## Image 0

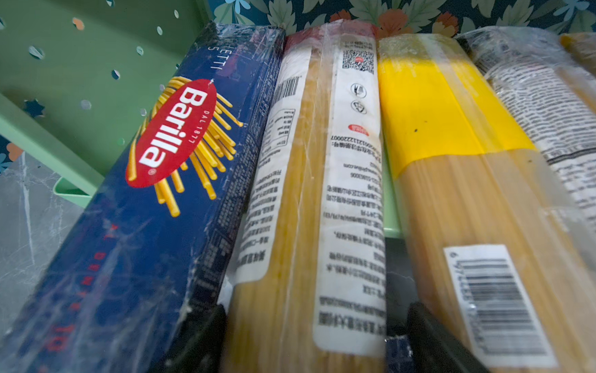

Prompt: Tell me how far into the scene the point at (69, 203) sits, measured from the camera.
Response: around 12.9in

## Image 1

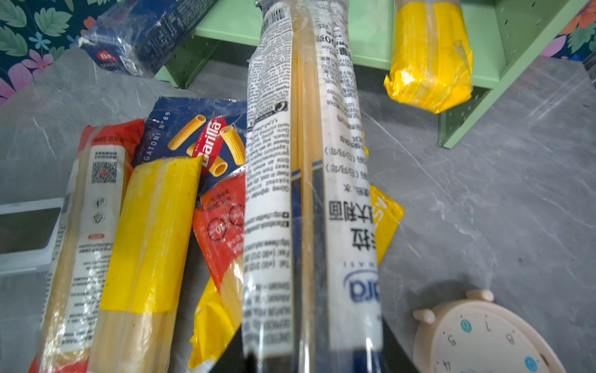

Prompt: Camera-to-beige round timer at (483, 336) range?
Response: around 8.1in

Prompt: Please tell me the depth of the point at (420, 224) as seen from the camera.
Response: around 11.3in

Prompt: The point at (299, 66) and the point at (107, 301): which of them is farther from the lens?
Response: the point at (107, 301)

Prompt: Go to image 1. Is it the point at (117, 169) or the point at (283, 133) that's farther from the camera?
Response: the point at (117, 169)

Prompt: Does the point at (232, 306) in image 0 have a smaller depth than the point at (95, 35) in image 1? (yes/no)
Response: yes

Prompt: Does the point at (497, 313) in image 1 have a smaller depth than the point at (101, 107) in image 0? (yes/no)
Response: no

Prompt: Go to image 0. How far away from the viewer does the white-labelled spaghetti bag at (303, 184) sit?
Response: around 4.3in

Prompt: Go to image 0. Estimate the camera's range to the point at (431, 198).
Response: around 4.3in

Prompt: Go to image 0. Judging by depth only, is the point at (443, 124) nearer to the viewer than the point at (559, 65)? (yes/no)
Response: yes

